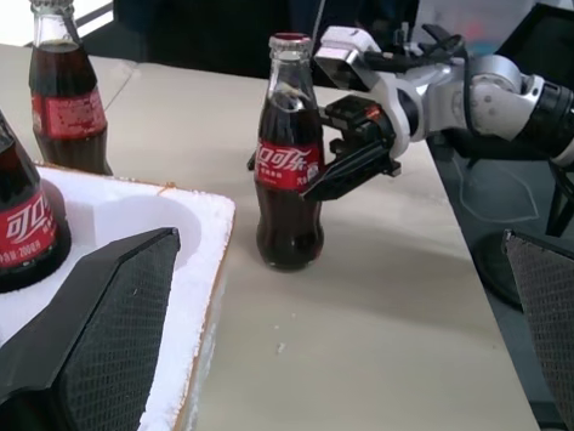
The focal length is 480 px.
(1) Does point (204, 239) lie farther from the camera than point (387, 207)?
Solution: No
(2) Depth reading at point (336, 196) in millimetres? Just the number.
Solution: 358
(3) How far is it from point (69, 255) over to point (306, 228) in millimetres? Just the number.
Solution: 166
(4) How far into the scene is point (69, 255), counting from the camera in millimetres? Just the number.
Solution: 281
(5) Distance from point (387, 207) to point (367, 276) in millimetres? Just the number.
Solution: 108
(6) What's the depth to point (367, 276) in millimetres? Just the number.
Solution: 400
